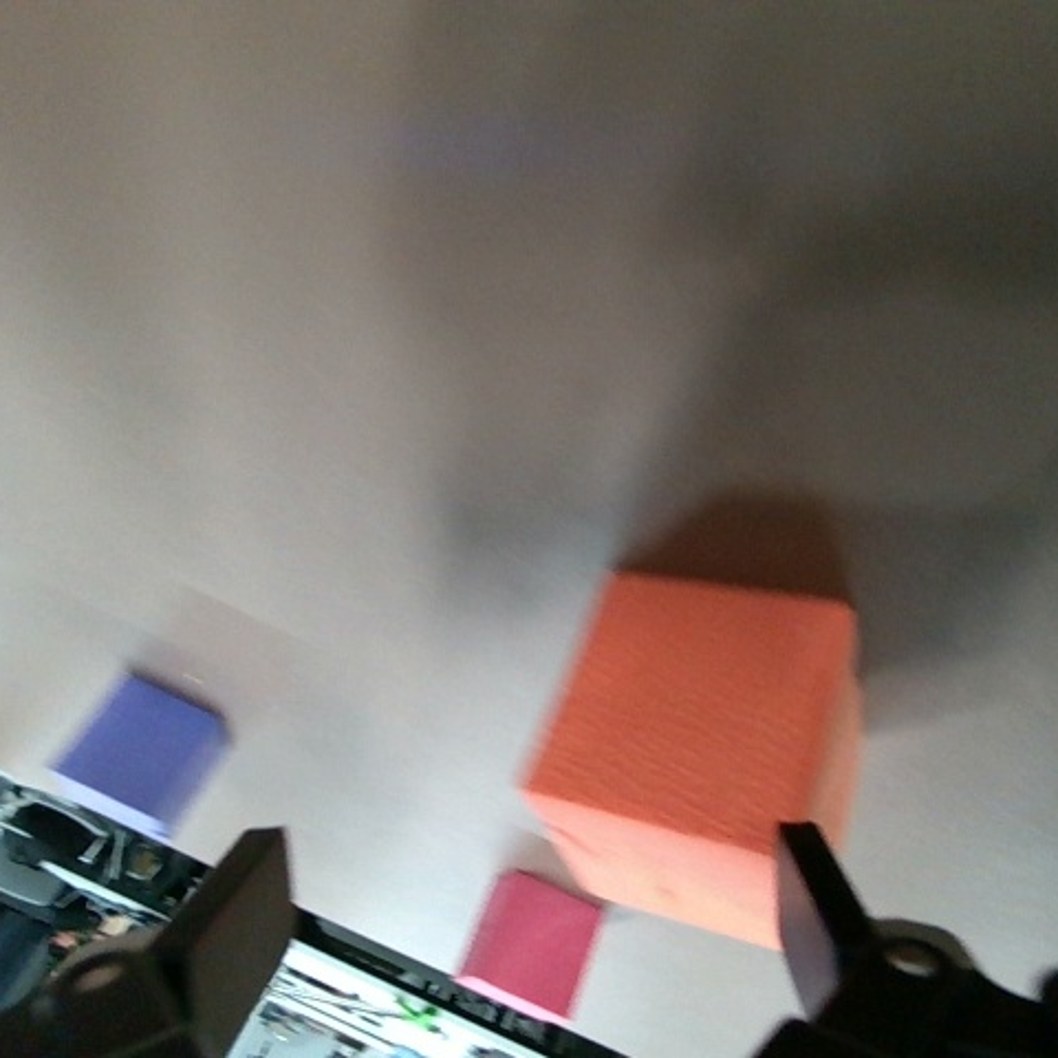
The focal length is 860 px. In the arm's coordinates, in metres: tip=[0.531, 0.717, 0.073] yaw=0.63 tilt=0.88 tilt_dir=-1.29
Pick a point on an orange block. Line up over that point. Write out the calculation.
Orange block: pixel (708, 739)
Where the gripper would land: (580, 735)
Error right in the image: about 0.025 m
Error up in the image: about 0.004 m
Image right, in the arm's axes = (cos(yaw), sin(yaw)) = (cos(0.63), sin(0.63)) = (0.808, 0.589)
Image up, in the arm's axes = (-sin(yaw), cos(yaw)) = (-0.589, 0.808)
Move = error right * image right + error up * image up = 0.025 * (0.808, 0.589) + 0.004 * (-0.589, 0.808) = (0.018, 0.018) m
New position = tip + move = (0.531, 0.717) + (0.018, 0.018) = (0.549, 0.735) m
Length of the move = sqrt(0.018^2 + 0.018^2) = 0.025 m
Lined up before the move (within 0.02 m)? 0.025 >= 0.02, so no
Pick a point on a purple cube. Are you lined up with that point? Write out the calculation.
Purple cube: pixel (142, 748)
Where the gripper would land: (580, 735)
Error right in the image: about -0.256 m
Error up in the image: about -0.254 m
Image right, in the arm's axes = (cos(yaw), sin(yaw)) = (cos(0.63), sin(0.63)) = (0.808, 0.589)
Image up, in the arm's axes = (-sin(yaw), cos(yaw)) = (-0.589, 0.808)
Move = error right * image right + error up * image up = -0.256 * (0.808, 0.589) + (-0.254) * (-0.589, 0.808) = (-0.057, -0.356) m
New position = tip + move = (0.531, 0.717) + (-0.057, -0.356) = (0.474, 0.361) m
Length of the move = sqrt((-0.057)^2 + (-0.356)^2) = 0.361 m
Lined up (within 0.02 m)? 0.361 >= 0.02, so no
